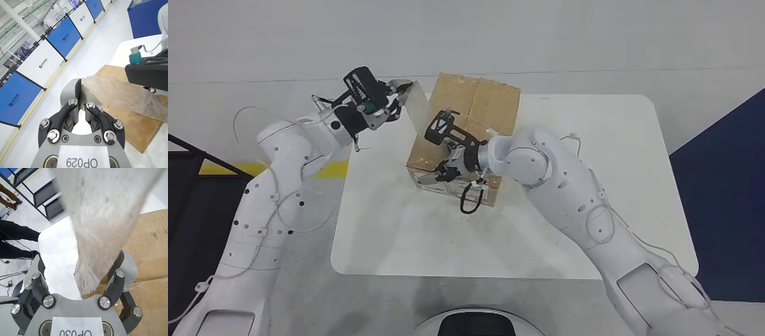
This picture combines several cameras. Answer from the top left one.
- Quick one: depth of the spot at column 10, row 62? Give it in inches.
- around 150.2 inches
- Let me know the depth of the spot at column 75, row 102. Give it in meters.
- around 0.094 meters
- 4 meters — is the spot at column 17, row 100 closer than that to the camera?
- yes
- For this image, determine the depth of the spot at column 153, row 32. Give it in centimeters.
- around 78.7 centimeters
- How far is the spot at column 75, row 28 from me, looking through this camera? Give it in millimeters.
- around 3216 millimeters
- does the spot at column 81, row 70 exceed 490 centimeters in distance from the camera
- no
